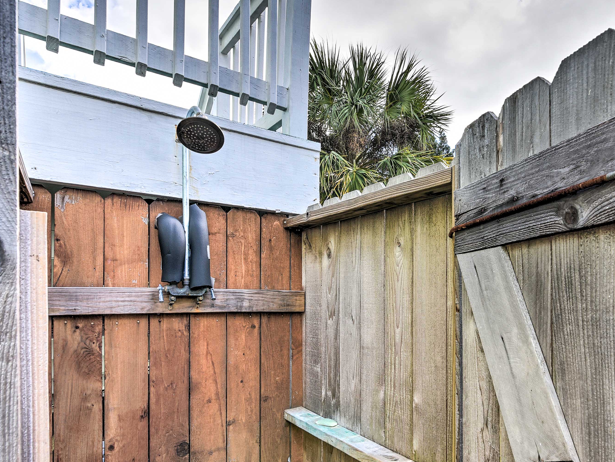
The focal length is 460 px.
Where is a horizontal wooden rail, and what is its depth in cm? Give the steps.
Position in the image: (152, 304)
Edge pixels: (47, 301), (304, 302)
Apparent size = sqrt((304 - 47)**2 + (302 - 301)**2) = 257 px
True size ~ 90.4 cm
Distance = focal length * true size / apparent size = 460 * 90.4 / 257 = 161.8 cm
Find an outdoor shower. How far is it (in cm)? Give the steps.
Position in the image: (191, 223)
Edge pixels: (172, 306), (199, 108)
Apparent size = sqrt((199 - 172)**2 + (306 - 108)**2) = 200 px
True size ~ 70.5 cm
Distance = focal length * true size / apparent size = 460 * 70.5 / 200 = 162.2 cm
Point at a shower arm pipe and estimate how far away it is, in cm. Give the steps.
Position in the image: (186, 197)
Edge pixels: (184, 282), (191, 107)
Apparent size = sqrt((191 - 184)**2 + (282 - 107)**2) = 175 px
True size ~ 65.4 cm
Distance = focal length * true size / apparent size = 460 * 65.4 / 175 = 171.9 cm
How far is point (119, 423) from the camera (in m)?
1.626
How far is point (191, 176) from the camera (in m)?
1.772
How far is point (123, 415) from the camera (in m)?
1.633
